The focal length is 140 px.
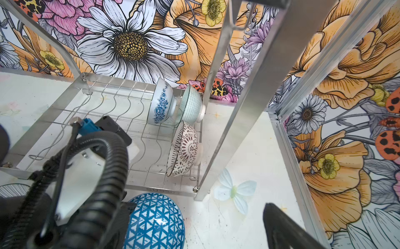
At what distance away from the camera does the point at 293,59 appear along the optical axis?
7.5 centimetres

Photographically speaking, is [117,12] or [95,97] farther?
[95,97]

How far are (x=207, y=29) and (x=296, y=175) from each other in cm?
47.2

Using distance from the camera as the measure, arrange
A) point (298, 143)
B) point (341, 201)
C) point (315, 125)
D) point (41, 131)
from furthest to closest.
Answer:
point (298, 143) → point (315, 125) → point (341, 201) → point (41, 131)

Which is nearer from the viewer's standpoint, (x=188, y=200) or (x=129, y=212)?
(x=129, y=212)

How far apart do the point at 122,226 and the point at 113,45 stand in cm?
49.2

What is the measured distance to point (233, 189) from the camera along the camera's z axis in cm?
34.9

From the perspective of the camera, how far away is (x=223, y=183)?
356mm

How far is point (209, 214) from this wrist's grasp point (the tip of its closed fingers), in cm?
25.1

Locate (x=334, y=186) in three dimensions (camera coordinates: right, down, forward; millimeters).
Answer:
(357, 131, 360)

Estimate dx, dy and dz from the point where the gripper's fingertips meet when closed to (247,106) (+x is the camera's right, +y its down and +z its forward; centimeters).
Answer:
(3.9, -6.8, 0.9)

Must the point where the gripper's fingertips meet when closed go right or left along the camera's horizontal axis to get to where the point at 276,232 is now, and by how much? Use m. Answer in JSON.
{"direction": "right", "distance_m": 0.046}

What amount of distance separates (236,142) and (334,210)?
41.4 centimetres

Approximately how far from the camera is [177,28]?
37.9 centimetres

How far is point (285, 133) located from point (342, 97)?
7.54 inches

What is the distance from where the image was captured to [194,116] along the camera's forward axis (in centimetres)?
33.8

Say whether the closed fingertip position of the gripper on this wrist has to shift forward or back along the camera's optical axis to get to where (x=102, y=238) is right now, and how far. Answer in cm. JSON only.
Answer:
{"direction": "back", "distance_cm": 5.0}

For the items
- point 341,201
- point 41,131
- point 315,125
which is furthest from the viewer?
point 315,125

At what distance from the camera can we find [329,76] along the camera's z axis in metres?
0.407

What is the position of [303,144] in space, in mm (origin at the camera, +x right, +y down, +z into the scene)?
(361, 40, 469)

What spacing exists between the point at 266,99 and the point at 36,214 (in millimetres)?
204

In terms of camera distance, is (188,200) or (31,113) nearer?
(188,200)

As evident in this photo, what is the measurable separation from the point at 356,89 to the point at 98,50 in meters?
0.710

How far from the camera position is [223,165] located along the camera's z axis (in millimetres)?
180

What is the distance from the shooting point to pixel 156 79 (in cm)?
50.3

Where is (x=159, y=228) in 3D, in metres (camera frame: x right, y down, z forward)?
(-0.053, 0.132, 0.205)

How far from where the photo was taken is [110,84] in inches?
17.67
